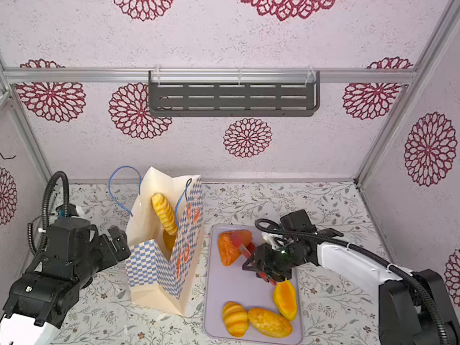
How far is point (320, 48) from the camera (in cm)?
91.3
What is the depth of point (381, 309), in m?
0.50
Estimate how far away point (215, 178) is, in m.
1.28
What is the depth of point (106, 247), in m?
0.63
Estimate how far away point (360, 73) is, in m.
0.96
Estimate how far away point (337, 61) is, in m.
0.94
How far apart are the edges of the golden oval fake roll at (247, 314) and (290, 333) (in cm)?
11.7
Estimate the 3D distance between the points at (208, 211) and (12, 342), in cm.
79.6
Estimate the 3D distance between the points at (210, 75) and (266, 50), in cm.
16.9
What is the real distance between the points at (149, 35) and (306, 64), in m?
0.45
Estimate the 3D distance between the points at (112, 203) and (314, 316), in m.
0.75
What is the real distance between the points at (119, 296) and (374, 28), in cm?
101.3
